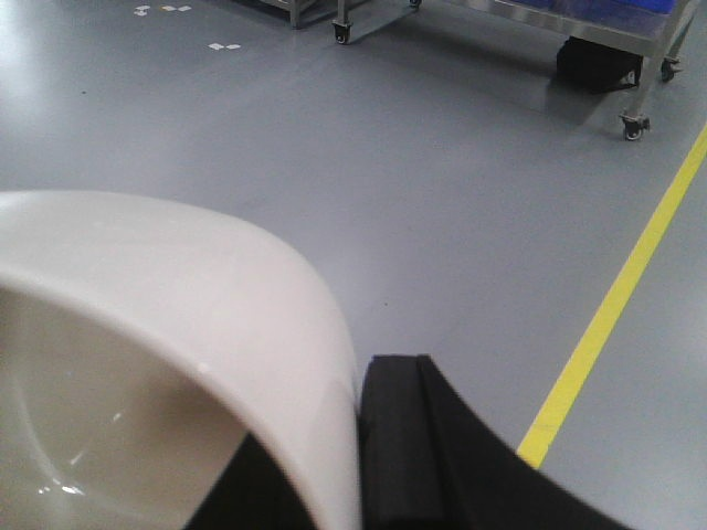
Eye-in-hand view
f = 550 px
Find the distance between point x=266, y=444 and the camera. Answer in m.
Close to 0.087 m.

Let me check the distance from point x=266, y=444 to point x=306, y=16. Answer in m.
3.016 m

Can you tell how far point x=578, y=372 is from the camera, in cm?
Around 129.8 cm.

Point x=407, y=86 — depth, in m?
Close to 2.318 m.

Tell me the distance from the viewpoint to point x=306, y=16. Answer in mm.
The depth is 2833 mm.

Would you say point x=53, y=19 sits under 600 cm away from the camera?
Yes

